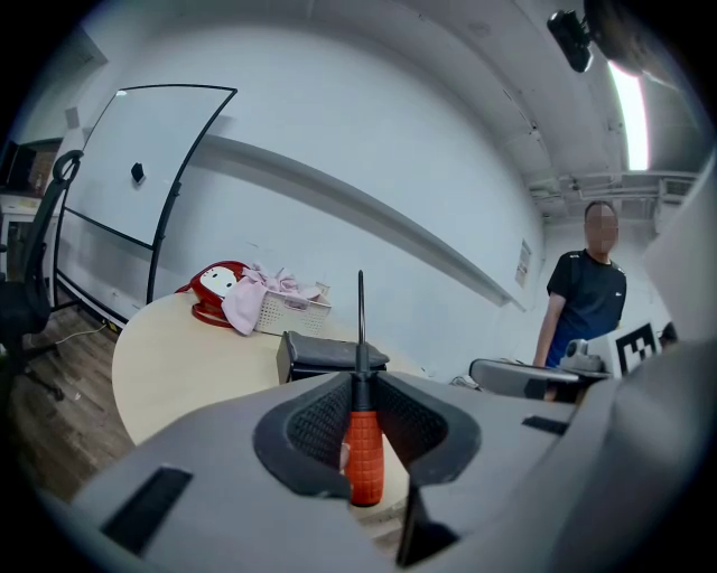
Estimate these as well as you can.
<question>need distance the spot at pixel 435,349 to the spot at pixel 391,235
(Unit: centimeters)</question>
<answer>109.5 cm.</answer>
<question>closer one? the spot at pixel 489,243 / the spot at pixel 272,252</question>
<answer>The spot at pixel 272,252.</answer>
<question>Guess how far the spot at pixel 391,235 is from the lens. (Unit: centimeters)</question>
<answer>112.7 cm.</answer>
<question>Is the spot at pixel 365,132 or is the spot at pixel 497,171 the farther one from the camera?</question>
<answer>The spot at pixel 497,171.</answer>
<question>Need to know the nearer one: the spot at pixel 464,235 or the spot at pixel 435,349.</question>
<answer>The spot at pixel 464,235.</answer>
